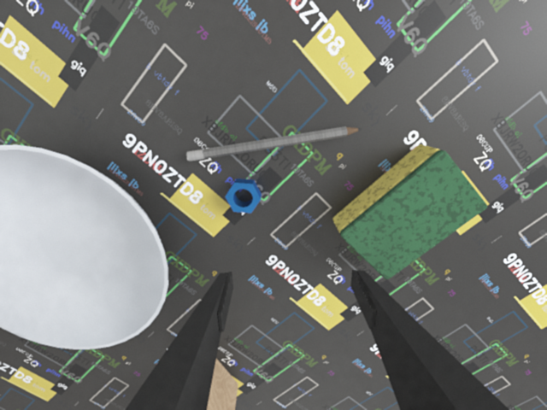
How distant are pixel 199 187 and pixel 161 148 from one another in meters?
0.044

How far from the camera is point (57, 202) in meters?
0.230

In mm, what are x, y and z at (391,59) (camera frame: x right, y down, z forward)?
(86, -107, 193)

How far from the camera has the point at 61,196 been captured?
0.228 meters

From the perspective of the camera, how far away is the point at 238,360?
303mm

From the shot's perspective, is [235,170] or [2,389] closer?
[235,170]

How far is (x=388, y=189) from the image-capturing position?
201 mm

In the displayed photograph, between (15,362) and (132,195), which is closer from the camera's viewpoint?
(132,195)

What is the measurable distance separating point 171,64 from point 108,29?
48mm

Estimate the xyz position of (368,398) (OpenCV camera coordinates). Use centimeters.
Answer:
(11.8, 23.9, 32.5)

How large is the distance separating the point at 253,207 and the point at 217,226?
1.75 inches

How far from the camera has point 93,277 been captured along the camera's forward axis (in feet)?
0.846

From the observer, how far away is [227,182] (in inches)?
8.94

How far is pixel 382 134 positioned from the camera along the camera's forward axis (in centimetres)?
21.2

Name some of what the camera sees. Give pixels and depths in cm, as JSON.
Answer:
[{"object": "bowl", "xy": [73, 254], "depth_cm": 24.9}, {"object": "nut", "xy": [239, 203], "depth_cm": 22.6}, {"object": "sponge", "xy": [408, 210], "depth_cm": 19.9}, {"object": "pencil", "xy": [271, 143], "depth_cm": 20.8}]

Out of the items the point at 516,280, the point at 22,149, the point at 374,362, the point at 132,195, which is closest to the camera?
the point at 22,149

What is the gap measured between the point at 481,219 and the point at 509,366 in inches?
8.07

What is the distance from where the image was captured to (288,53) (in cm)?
19.2
